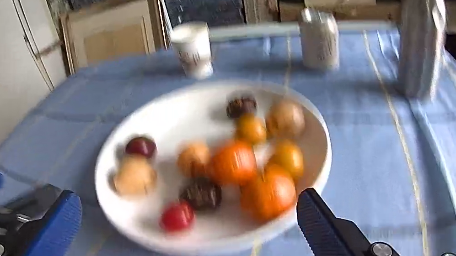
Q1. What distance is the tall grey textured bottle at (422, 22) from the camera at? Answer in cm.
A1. 25 cm.

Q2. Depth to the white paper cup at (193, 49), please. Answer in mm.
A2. 488 mm.

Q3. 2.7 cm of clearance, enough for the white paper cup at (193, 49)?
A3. No.

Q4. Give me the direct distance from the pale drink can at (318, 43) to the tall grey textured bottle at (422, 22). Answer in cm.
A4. 17 cm.

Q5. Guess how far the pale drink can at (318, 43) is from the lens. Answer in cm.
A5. 40 cm.

